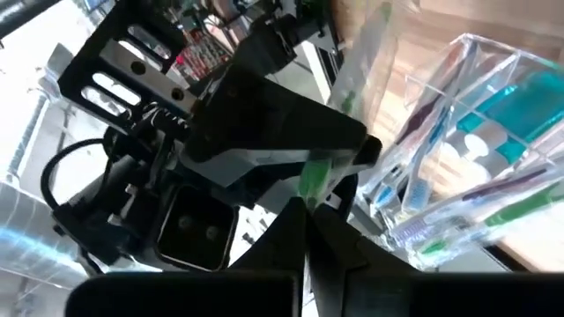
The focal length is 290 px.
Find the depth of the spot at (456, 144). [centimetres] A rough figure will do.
25

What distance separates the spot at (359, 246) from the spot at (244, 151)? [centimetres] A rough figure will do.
8

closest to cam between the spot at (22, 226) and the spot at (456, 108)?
spot at (456, 108)

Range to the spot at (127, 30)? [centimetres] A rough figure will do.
13

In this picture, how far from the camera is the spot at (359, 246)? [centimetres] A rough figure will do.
7

